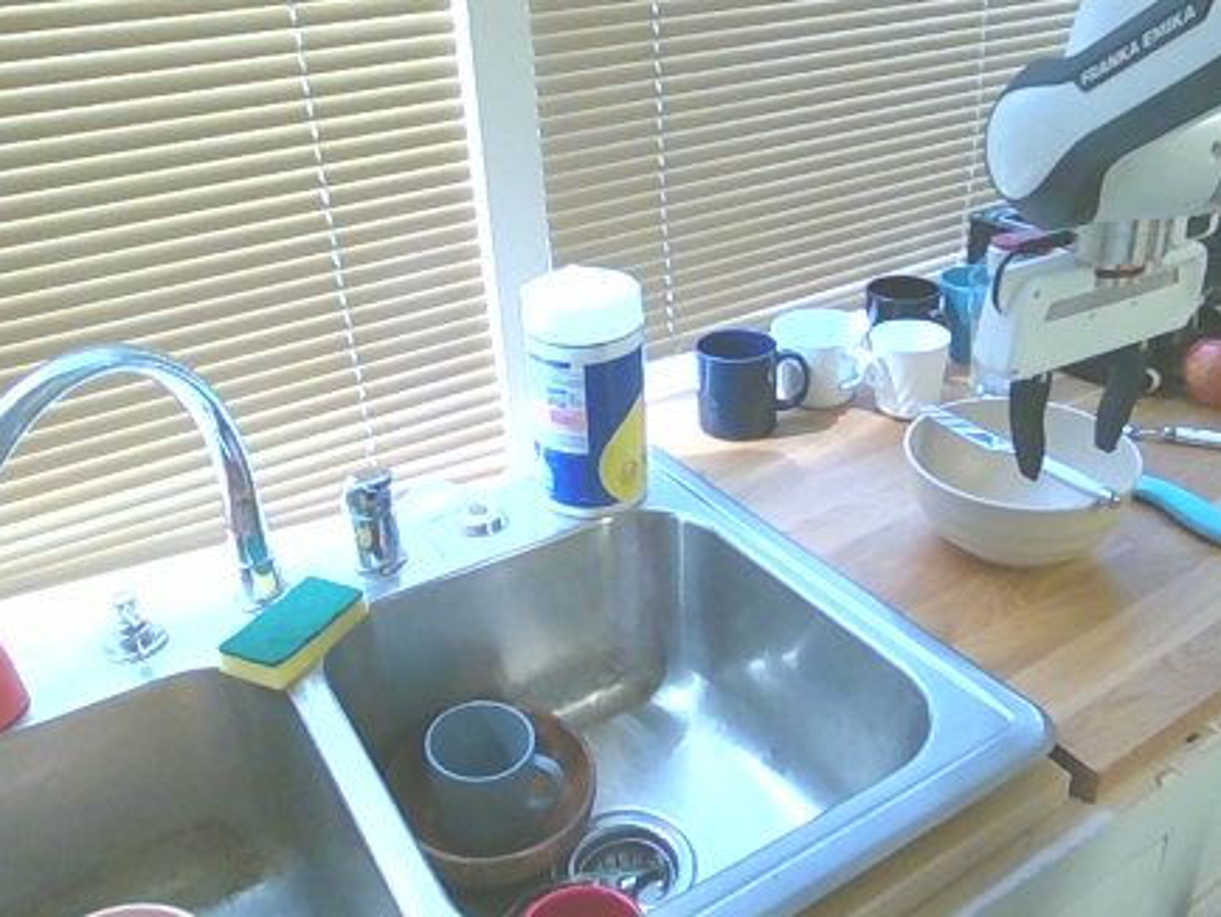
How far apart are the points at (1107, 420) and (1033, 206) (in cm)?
30.0
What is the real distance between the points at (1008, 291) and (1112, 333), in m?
0.11
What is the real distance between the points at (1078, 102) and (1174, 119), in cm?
6.2
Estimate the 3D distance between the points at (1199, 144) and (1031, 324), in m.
0.17
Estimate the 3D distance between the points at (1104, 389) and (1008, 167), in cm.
29.8
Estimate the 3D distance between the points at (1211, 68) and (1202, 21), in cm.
2.3
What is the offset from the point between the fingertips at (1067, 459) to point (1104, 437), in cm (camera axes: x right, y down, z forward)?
3.4, -1.6, 1.4
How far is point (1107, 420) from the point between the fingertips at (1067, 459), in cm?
4.6
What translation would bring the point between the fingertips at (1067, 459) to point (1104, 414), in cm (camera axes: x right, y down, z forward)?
3.2, -3.4, 0.9
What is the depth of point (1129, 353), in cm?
84.0
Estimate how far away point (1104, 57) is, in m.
0.58
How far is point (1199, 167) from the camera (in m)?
0.63
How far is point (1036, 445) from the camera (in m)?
0.82
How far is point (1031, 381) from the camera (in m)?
0.80
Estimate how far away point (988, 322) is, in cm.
77.0
